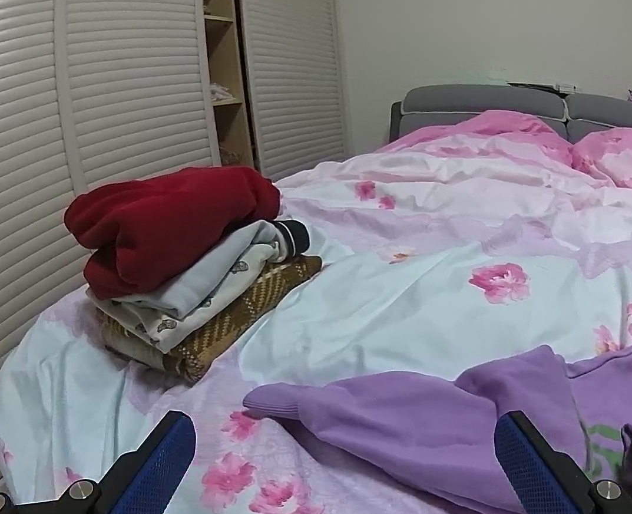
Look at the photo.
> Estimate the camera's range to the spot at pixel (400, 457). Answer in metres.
~0.201 metres
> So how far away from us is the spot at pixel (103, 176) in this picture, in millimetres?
~1029 millimetres
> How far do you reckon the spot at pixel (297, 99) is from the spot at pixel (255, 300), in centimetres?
~175.6 centimetres
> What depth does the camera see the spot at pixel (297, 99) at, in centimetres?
~188.9 centimetres
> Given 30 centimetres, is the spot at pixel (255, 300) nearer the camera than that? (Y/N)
N
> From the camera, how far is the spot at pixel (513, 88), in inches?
~61.3 inches
